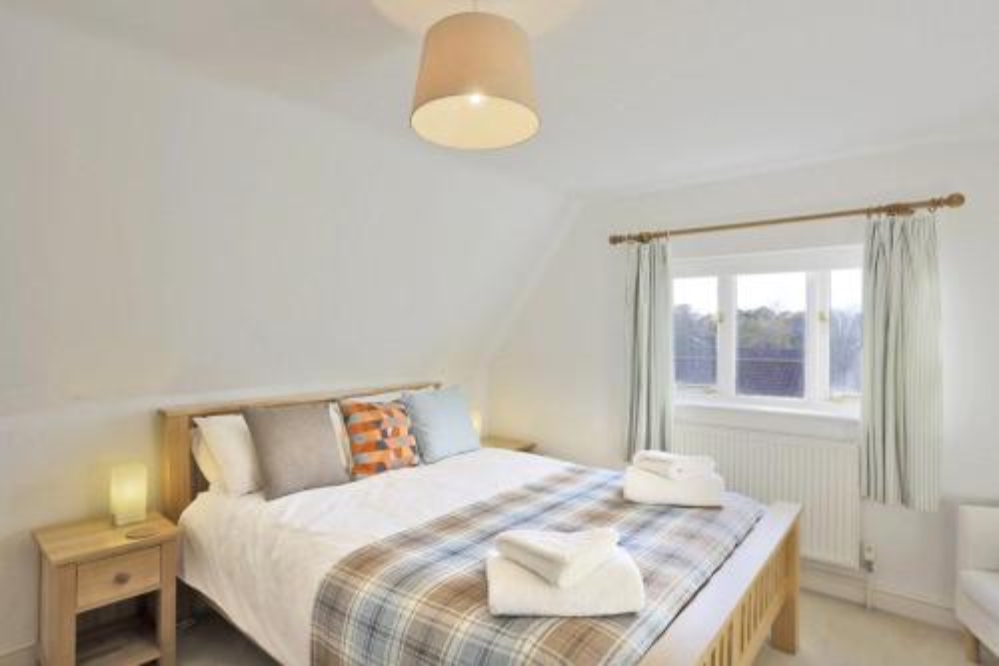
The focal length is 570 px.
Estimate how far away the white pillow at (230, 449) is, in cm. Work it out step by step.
Edge pixels: (230, 414), (230, 494)
Actual span ≈ 35.2 cm
Apparent span = 494 - 414 = 80 px
Distance from the camera = focal length × actual span / apparent span = 570 × 35.2 / 80 = 250.8 cm
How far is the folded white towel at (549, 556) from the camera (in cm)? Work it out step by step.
Edge pixels: (493, 549), (618, 545)
Actual span ≈ 35.1 cm
Apparent span = √((618 - 493)² + (549 - 545)²) = 125 px
Distance from the camera = focal length × actual span / apparent span = 570 × 35.1 / 125 = 160.1 cm
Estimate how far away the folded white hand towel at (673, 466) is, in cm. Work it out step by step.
Edge pixels: (631, 461), (716, 470)
Actual span ≈ 36.3 cm
Apparent span = √((716 - 631)² + (470 - 461)²) = 85 px
Distance from the camera = focal length × actual span / apparent span = 570 × 36.3 / 85 = 243.4 cm
